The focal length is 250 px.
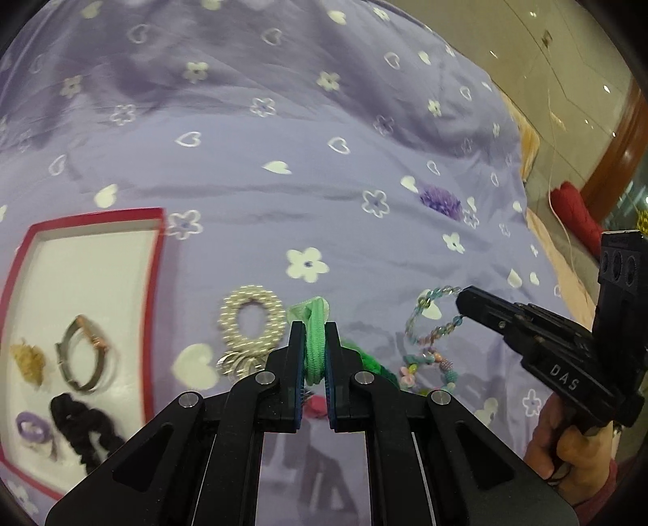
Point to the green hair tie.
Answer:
(315, 336)

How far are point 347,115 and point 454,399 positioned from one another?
492mm

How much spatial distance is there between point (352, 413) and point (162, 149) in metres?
0.375

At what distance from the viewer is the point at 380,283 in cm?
26.2

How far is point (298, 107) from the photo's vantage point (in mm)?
384

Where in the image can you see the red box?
(154, 259)

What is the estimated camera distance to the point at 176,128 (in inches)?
11.71

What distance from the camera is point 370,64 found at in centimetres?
35.8

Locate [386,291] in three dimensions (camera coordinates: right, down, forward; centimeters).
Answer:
(7.8, 2.6, 25.8)

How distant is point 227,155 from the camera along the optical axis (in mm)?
305

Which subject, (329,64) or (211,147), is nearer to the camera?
(211,147)

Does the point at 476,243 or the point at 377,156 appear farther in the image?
the point at 377,156

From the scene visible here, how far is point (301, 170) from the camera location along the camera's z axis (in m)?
0.328

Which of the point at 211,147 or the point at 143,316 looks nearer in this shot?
the point at 143,316

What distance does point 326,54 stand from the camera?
0.343 meters

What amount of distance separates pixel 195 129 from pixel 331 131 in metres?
0.232

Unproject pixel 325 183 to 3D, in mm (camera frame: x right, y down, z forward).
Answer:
(16, -112, 324)

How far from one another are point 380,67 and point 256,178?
0.356 m

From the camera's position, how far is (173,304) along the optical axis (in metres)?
0.193
